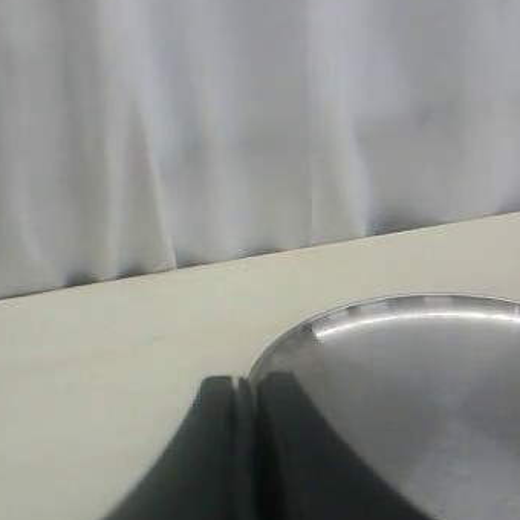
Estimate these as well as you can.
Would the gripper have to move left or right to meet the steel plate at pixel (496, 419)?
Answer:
right
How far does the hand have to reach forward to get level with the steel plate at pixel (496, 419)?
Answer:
Estimated 0.278 meters.
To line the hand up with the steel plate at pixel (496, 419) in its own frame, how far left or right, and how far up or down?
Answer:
You'd move 0.142 meters to the right and 0.167 meters down.
